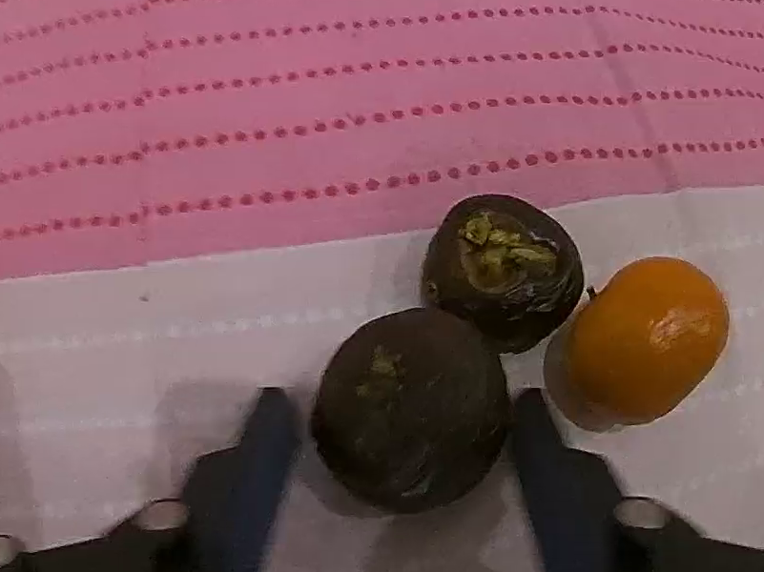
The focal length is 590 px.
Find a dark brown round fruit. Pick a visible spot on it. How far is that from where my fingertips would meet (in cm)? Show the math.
Where the fingertips would meet: at (405, 404), depth ≈ 13.1 cm
Dark brown round fruit: at (411, 411), depth ≈ 9.2 cm
Ahead = object depth - fingertip depth = 9.2 - 13.1 = -3.9 cm
Right of the fingertips ≈ 0.1 cm
Down from the fingertips ≈ -0.9 cm
Straight-line distance = √(ahead² + right² + down²) = √((-3.9)² + 0.1² + (-0.9)²) = 4.0 cm
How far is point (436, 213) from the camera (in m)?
0.130
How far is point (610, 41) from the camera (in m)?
0.155
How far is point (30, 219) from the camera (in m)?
0.124
